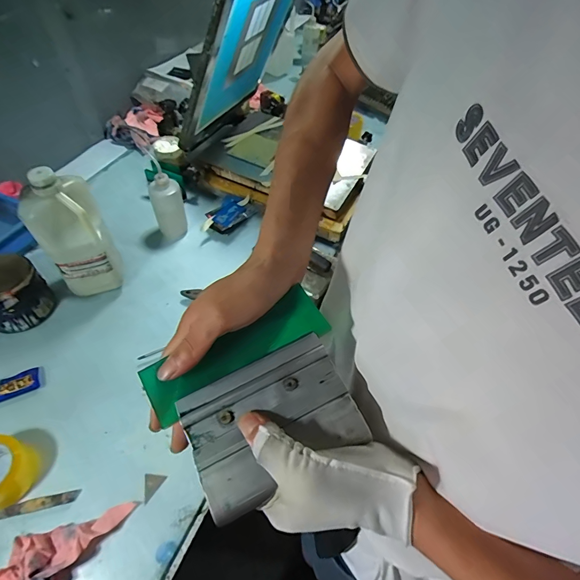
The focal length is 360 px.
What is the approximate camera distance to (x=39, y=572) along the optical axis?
49.8 centimetres

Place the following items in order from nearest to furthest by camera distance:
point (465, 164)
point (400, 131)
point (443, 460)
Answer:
point (465, 164), point (443, 460), point (400, 131)

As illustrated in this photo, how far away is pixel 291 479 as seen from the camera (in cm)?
22.4

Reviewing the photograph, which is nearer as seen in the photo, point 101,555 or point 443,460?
point 443,460

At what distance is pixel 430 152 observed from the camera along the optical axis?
0.217 metres

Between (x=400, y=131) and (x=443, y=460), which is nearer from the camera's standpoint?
(x=443, y=460)

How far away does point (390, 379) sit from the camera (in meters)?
0.258

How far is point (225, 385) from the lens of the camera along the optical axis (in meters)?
0.275

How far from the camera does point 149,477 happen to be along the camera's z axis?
0.621 meters

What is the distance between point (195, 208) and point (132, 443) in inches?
25.69

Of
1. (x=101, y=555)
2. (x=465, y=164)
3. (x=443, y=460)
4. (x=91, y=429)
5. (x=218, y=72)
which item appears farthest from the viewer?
(x=218, y=72)

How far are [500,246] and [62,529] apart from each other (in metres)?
0.709

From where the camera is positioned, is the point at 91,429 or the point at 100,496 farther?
the point at 91,429

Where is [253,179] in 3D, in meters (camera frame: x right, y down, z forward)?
(-0.102, -0.309, 0.993)

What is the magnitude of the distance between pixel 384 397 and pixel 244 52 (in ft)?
3.028

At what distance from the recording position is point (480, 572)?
21.9 cm

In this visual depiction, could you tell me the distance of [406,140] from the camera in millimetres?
250

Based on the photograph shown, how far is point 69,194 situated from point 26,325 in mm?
304

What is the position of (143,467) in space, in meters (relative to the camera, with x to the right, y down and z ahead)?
(-0.260, 0.315, 0.633)

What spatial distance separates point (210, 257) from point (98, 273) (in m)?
0.261

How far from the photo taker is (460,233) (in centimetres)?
19.1

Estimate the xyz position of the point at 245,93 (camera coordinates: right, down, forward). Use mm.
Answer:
(-137, -609, 1104)

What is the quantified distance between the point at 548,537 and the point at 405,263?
0.543ft
